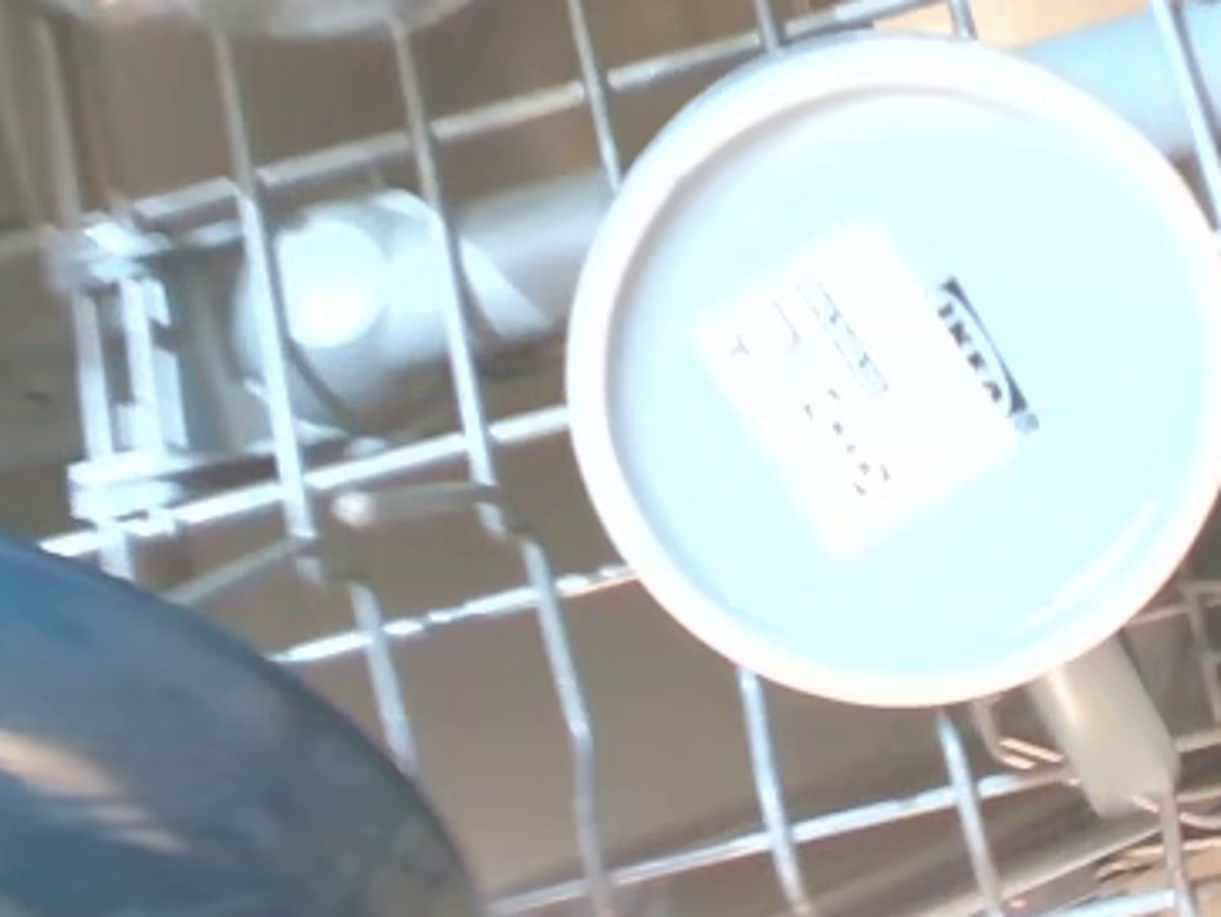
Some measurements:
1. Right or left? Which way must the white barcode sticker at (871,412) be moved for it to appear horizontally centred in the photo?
left
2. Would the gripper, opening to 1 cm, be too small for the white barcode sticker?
yes
